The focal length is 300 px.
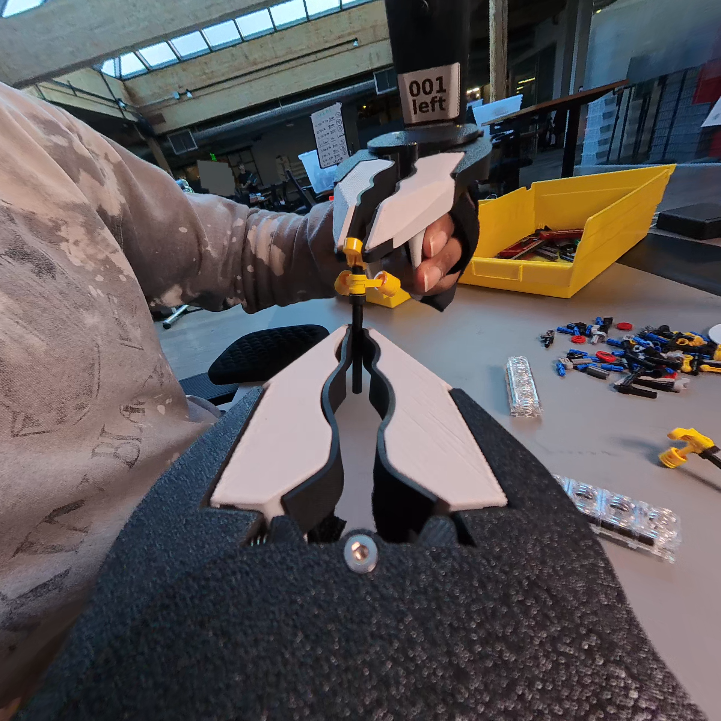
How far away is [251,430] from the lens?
81 mm

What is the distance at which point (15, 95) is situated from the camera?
244 mm

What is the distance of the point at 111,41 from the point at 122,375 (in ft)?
19.371

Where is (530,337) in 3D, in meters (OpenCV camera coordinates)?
(0.198, -0.027, 0.354)

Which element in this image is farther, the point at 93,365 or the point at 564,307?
the point at 564,307

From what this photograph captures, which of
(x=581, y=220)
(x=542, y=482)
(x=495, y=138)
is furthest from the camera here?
(x=495, y=138)

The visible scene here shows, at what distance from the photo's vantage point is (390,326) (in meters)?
0.460

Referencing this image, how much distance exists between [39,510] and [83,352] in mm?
101

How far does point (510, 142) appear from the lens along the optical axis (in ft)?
10.040

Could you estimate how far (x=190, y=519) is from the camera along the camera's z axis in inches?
2.39

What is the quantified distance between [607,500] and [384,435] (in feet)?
0.575

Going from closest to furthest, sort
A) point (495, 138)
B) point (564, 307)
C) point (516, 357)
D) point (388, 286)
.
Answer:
point (388, 286), point (516, 357), point (564, 307), point (495, 138)

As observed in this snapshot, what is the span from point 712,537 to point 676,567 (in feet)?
0.099

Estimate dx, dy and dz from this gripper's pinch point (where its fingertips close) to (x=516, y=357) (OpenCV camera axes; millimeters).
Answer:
(155, 11, 147)

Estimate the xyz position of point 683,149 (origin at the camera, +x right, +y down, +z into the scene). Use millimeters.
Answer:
(3858, -2520, 3615)

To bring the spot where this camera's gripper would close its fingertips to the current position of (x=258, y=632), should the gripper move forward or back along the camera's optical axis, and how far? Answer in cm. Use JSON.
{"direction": "back", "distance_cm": 11.0}

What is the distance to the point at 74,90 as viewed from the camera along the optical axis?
474.9 centimetres

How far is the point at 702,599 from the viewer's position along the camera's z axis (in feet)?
0.476

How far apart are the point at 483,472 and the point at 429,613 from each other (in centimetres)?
3.3

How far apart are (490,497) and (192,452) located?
70mm

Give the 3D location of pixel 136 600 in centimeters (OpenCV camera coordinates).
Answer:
(-3.7, 3.9, 4.9)

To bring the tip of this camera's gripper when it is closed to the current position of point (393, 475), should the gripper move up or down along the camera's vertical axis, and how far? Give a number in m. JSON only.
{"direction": "down", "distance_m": 0.041}

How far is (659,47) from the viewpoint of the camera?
339.5cm

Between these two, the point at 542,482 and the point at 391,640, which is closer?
the point at 391,640

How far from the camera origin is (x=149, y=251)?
318 mm

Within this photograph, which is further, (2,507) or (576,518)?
(2,507)

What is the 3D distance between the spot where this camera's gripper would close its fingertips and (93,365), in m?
0.200
